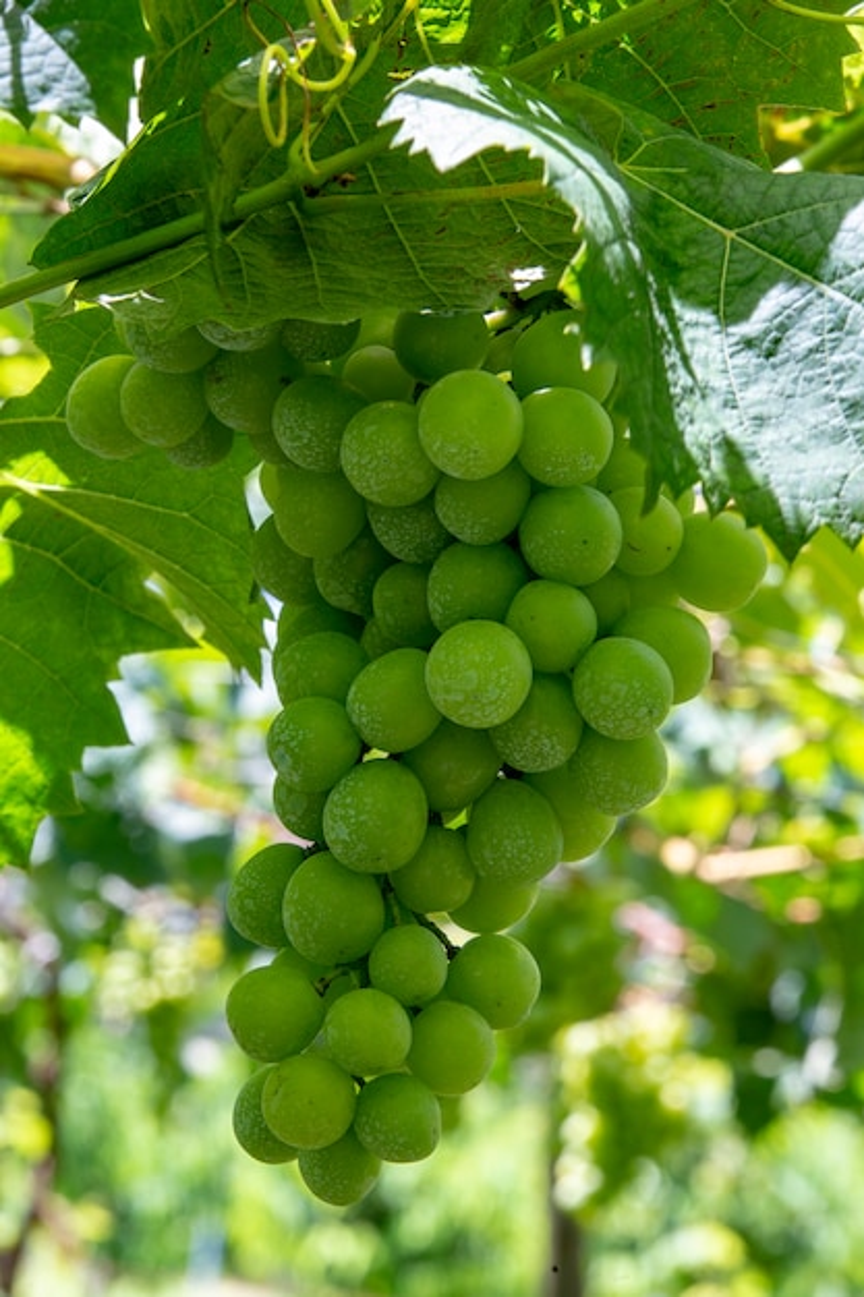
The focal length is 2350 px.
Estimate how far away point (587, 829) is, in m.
0.410
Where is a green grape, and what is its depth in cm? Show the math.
Location: (471, 423)
Edge pixels: (467, 369), (473, 477)
Span in the image = sqrt((473 - 467)^2 + (477 - 369)^2) = 108 px
True span: about 1.7 cm
Depth = focal length * true span / span in the image = 2350 * 1.7 / 108 = 37.0 cm
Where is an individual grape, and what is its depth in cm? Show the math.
Location: (332, 910)
Edge pixels: (307, 858), (355, 958)
Span in the image = sqrt((355 - 307)^2 + (958 - 858)^2) = 111 px
True span: about 1.8 cm
Depth = focal length * true span / span in the image = 2350 * 1.8 / 111 = 38.1 cm
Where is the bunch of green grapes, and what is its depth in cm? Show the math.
Location: (429, 688)
Edge pixels: (355, 1198), (467, 315)
Span in the image = sqrt((467 - 355)^2 + (1198 - 315)^2) = 890 px
True span: about 14.8 cm
Depth = focal length * true span / span in the image = 2350 * 14.8 / 890 = 39.1 cm
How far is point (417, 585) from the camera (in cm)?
40.0
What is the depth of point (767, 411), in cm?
37.3
